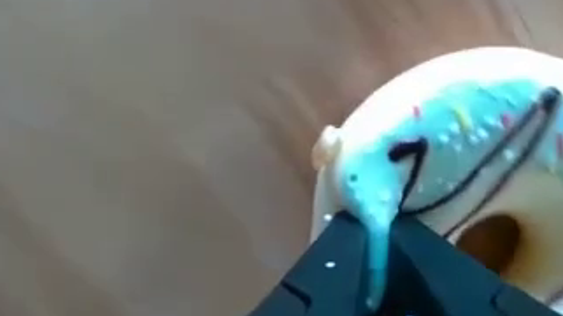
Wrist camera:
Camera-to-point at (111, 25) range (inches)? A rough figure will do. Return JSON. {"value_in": 5}
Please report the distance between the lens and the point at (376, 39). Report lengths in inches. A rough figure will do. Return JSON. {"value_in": 5}
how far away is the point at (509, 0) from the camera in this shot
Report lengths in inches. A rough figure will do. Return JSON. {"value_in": 5}
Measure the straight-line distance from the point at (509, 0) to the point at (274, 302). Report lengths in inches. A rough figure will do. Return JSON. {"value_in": 4}
